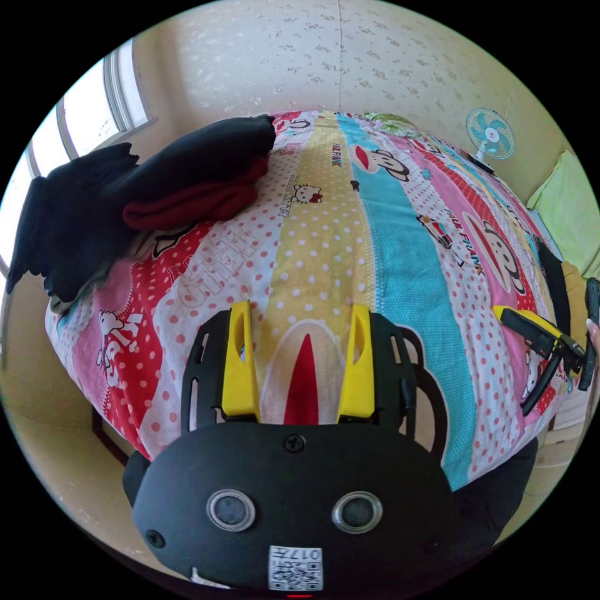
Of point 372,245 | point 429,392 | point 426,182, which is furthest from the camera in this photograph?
point 426,182

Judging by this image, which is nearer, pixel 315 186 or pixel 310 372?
pixel 310 372

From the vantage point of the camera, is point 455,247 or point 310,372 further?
point 455,247

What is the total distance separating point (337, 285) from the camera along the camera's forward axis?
0.170 metres

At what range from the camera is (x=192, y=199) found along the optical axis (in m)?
0.192

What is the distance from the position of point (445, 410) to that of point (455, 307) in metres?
0.122

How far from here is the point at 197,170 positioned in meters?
0.167

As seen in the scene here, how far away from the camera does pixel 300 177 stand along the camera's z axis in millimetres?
270

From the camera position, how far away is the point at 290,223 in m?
0.212

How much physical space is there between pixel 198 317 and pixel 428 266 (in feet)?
0.887

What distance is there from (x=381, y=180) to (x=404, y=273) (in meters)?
0.248

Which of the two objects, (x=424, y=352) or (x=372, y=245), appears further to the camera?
(x=372, y=245)

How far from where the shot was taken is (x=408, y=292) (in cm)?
17.1

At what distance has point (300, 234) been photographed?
0.664 ft

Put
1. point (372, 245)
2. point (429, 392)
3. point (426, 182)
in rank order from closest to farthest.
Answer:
point (429, 392), point (372, 245), point (426, 182)

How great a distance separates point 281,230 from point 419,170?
18.27 inches

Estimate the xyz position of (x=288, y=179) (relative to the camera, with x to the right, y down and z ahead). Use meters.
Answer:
(-0.026, -0.223, 0.266)

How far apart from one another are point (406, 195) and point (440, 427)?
0.368 meters

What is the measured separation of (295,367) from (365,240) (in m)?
0.165

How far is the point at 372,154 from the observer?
0.353 meters

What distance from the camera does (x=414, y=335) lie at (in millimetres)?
150

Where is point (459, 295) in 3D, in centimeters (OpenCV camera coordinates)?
(20.4, -1.3, 17.7)

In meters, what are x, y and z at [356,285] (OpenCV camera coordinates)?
(0.053, -0.020, 0.171)
